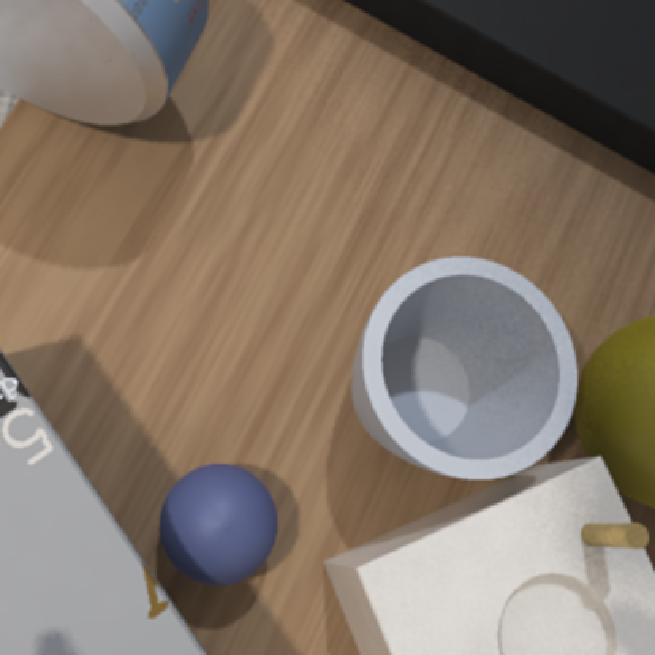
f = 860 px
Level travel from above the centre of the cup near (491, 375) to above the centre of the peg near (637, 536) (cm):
5.4
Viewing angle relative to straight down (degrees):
18
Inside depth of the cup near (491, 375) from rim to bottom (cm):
4.2
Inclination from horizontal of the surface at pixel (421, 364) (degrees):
0
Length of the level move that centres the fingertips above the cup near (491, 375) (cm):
9.4
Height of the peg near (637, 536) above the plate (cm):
2.1
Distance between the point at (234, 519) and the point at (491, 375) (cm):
8.9
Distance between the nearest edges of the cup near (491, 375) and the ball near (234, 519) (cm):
3.2
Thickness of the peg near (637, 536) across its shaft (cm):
0.6
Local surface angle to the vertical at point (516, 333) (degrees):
9
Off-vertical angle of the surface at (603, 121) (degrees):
0
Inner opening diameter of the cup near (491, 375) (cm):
4.8
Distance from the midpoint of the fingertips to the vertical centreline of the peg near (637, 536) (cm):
10.5
